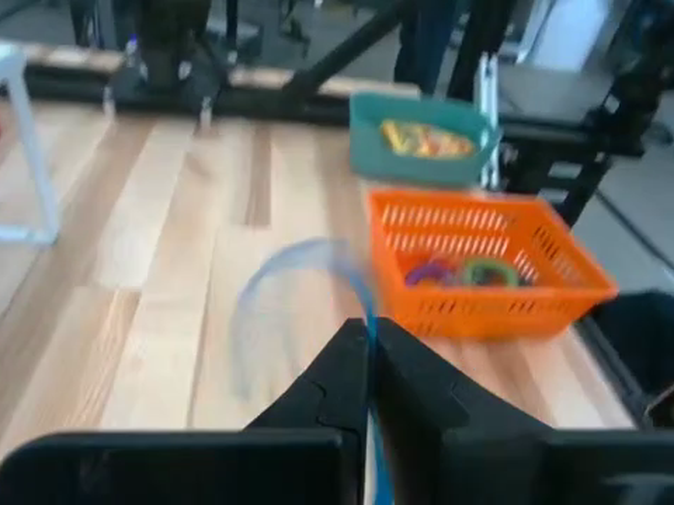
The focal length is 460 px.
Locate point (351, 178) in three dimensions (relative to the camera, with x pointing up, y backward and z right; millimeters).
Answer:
(78, -482, 15)

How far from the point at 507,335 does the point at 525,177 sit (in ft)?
1.237

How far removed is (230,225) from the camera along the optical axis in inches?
15.31

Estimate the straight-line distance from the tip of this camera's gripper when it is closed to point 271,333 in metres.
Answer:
0.203

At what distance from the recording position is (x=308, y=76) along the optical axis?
529 mm

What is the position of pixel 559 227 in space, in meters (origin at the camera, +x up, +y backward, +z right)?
(0.019, -0.352, 0.171)

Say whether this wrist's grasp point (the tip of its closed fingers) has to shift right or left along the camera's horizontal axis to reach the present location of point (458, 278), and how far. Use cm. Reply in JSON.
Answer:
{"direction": "right", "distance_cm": 8.4}

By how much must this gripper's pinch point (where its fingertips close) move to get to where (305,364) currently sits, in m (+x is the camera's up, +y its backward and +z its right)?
(-0.051, -0.178, -0.029)

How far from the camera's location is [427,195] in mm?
361

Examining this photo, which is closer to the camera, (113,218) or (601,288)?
(601,288)

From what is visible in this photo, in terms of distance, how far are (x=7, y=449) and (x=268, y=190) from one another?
289 millimetres

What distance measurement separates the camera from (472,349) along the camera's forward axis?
31.7 centimetres

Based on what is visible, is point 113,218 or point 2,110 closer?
point 113,218

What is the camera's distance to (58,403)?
24.1 centimetres

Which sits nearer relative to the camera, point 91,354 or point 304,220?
point 91,354

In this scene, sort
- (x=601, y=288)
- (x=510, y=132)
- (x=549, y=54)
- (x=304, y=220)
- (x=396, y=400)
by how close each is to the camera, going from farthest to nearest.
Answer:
(x=549, y=54)
(x=510, y=132)
(x=304, y=220)
(x=601, y=288)
(x=396, y=400)

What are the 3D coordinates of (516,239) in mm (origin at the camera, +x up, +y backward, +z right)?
(11, -391, 153)

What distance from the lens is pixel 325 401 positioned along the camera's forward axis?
65mm

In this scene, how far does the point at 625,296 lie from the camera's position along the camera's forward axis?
0.668 metres

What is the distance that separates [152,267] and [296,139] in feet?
0.863

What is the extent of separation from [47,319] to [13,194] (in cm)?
15.7

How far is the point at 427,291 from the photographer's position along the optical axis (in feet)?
0.896

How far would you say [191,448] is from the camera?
3.4cm

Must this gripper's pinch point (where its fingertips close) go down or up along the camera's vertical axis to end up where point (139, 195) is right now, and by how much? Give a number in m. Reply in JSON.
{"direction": "up", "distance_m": 0.071}

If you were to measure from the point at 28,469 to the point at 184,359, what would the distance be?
0.837 feet

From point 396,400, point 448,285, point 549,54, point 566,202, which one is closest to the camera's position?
point 396,400

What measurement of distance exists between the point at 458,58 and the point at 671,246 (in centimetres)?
211.9
